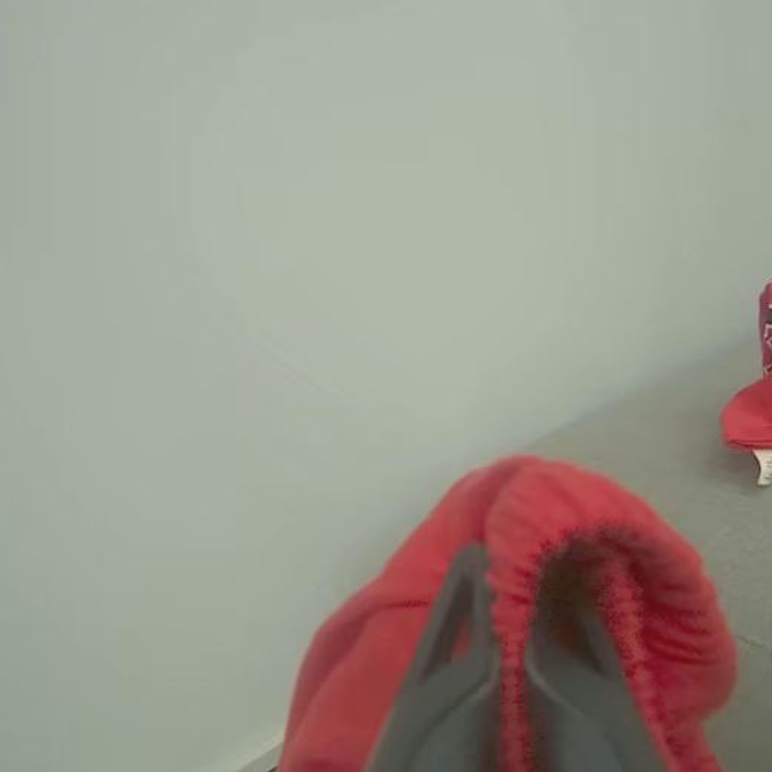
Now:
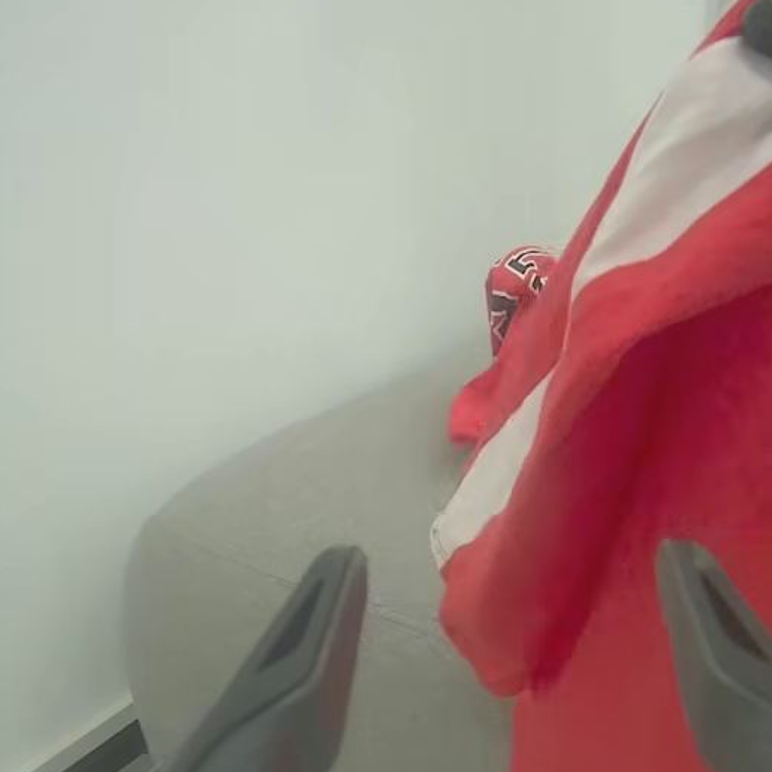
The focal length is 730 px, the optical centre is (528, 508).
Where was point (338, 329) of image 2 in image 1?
[600, 338]
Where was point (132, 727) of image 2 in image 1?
hidden
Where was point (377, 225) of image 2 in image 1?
[641, 238]
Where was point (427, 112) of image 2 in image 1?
[693, 127]
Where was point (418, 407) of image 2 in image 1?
[685, 413]
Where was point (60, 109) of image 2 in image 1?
[394, 158]
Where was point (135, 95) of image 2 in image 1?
[450, 140]
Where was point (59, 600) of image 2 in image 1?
[363, 571]
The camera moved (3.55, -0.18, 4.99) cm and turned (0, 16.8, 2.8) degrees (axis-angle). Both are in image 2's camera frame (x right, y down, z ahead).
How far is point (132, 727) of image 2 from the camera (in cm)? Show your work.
In image 1: hidden, so can't triangulate
Depth by eye ≈ 74.9 cm
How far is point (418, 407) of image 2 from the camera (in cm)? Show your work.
In image 1: (685, 413)
Lens distortion: small
With the camera's turn undone = (685, 413) rotated by (0, -16.8, -2.8) degrees = (464, 413)
Parallax in x = 464 − 418 = 46 px
Pixels from centre = 464 − 528 = -64 px
Depth = (focal length × move right − pixels from centre × move ahead) ÷ parallax = (730 × 3.55 − (-64) × 4.99) ÷ 46 = (2591.5 − (-319.36)) ÷ 46 = 2910.86 ÷ 46 = 63.3 cm
